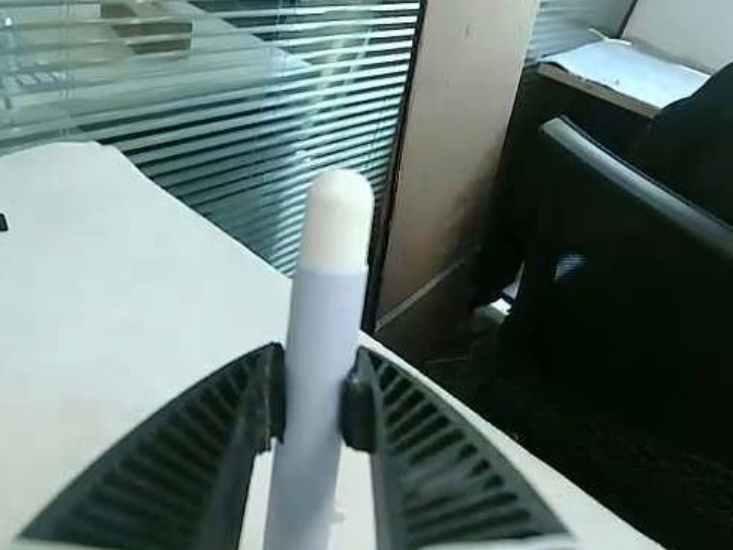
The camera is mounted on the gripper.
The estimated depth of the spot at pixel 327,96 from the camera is 114.1 cm.
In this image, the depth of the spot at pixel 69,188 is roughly 68.0 cm.
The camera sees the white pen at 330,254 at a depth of 12.8 cm.
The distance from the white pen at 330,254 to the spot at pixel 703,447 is 66.7 cm.
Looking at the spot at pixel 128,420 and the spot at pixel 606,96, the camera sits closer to the spot at pixel 128,420.
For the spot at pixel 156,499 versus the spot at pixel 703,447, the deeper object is the spot at pixel 703,447.
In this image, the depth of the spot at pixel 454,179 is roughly 151.8 cm.
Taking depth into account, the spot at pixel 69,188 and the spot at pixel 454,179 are 98.5 cm apart.
